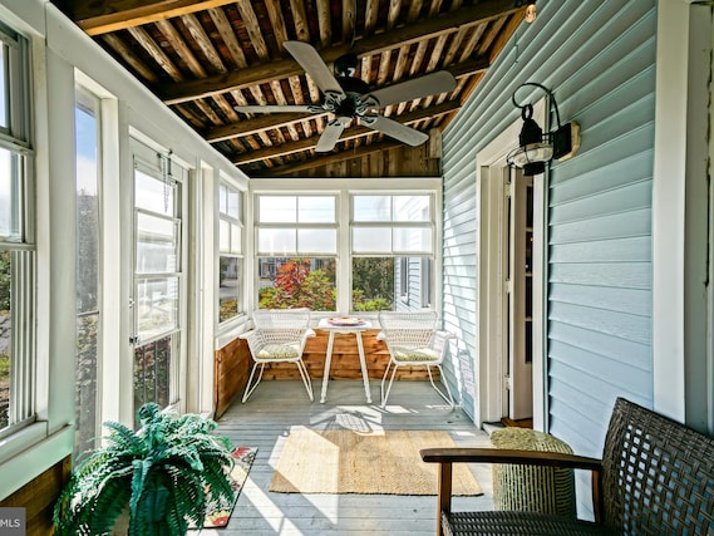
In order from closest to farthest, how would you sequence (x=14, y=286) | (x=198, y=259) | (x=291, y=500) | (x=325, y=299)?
(x=14, y=286), (x=291, y=500), (x=198, y=259), (x=325, y=299)

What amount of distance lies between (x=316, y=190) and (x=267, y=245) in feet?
3.09

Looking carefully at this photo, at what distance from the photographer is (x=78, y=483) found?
4.49 feet

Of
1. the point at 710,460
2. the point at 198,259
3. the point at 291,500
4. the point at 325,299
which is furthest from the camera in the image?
the point at 325,299

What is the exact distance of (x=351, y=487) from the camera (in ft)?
7.36

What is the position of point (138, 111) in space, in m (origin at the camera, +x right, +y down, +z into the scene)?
(-1.31, -0.94, 2.05)

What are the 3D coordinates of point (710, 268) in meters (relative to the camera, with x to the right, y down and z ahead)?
(1.16, 0.00, 1.22)

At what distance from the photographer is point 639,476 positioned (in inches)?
49.1

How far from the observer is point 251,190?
172 inches

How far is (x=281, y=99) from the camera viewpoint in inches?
118

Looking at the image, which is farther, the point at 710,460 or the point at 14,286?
the point at 14,286

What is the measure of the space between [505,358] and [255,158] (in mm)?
3155

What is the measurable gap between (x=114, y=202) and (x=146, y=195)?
20.0 inches

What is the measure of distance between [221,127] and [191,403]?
2419 millimetres

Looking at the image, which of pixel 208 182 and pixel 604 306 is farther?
pixel 208 182

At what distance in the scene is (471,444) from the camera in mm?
2832

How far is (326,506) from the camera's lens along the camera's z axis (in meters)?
2.07

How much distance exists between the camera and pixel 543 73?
2124mm

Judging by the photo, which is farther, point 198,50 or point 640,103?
point 198,50

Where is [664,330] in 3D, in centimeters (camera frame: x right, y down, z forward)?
(108, 22, 130)

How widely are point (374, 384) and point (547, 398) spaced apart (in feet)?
7.81

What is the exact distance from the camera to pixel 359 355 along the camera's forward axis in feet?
13.9

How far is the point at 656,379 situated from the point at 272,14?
2.48 m
